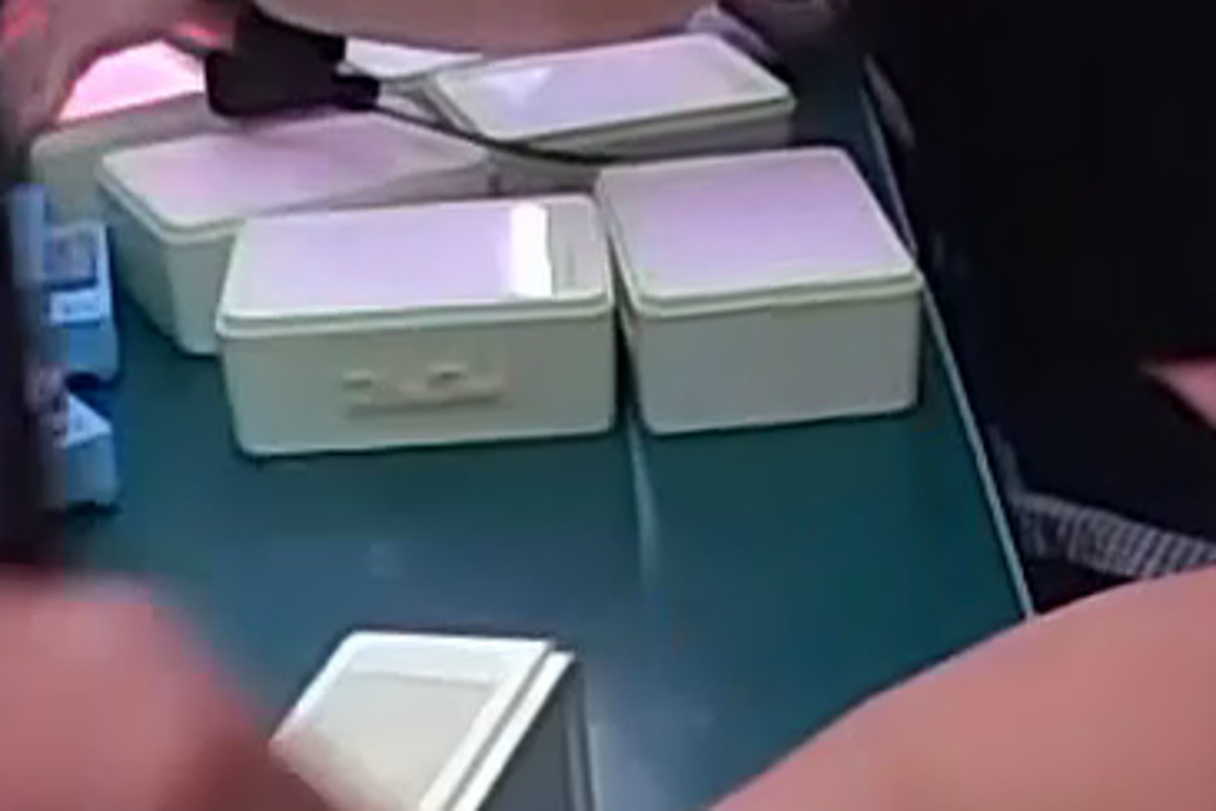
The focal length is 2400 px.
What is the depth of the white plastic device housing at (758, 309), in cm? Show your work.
Endpoints: (616, 291), (923, 291)
True size: about 11.9 cm
Apparent size = 923 - 616 = 307 px
Distance = focal length * true size / apparent size = 2400 * 11.9 / 307 = 93.0 cm
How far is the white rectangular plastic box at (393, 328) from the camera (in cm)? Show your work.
Endpoints: (216, 338), (616, 310)
True size: about 15.2 cm
Apparent size = sqrt((616 - 216)^2 + (338 - 310)^2) = 401 px
Distance = focal length * true size / apparent size = 2400 * 15.2 / 401 = 91.0 cm
